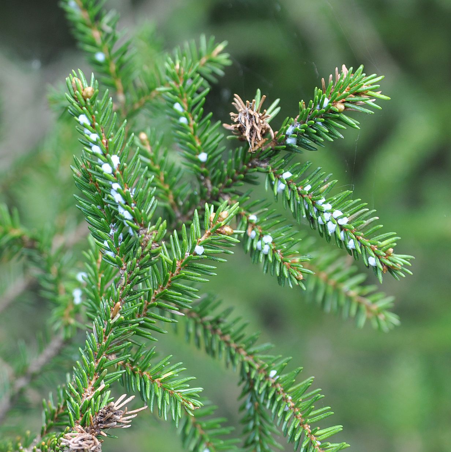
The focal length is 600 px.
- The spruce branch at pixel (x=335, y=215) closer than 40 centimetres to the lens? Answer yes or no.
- yes
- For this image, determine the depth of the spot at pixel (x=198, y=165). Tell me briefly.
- Its depth is about 26.0 centimetres.
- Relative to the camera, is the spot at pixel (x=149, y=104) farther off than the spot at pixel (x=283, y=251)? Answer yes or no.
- yes
